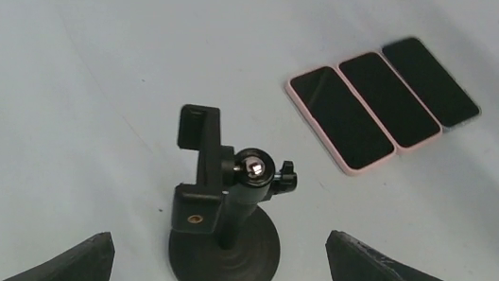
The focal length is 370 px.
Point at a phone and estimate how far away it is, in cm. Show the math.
Position in the image: (421, 71)
Edge pixels: (398, 42), (465, 121)
Span in pixels = sqrt((465 - 398)^2 + (121 - 42)^2) = 104 px
True span ≈ 14.6 cm
Distance = focal length * true span / span in pixels = 370 * 14.6 / 104 = 51.9 cm
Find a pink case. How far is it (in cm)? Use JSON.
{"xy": [318, 131], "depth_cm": 44.8}
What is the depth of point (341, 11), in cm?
55.5
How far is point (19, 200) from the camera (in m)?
0.374
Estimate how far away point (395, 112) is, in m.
0.468
